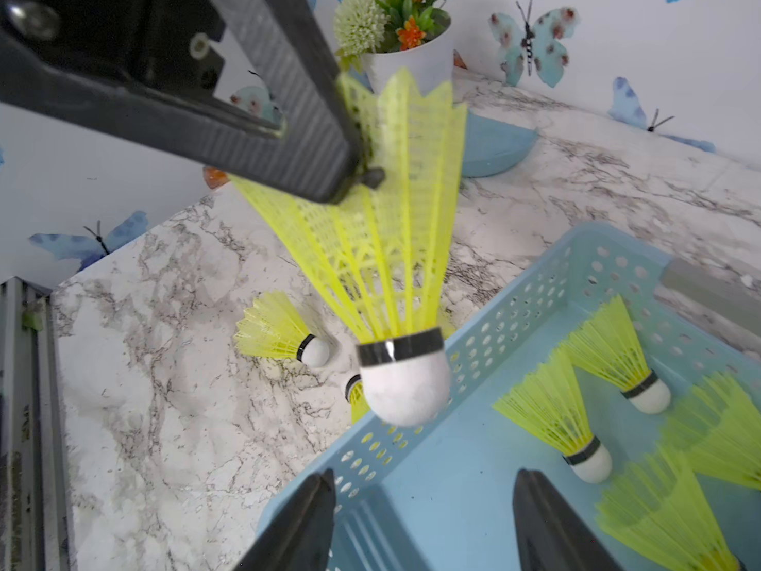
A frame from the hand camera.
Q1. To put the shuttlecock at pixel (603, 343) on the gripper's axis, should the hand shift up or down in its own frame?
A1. down

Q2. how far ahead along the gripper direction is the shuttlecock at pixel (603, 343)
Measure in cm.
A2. 14.6 centimeters

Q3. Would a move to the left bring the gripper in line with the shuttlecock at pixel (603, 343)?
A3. no

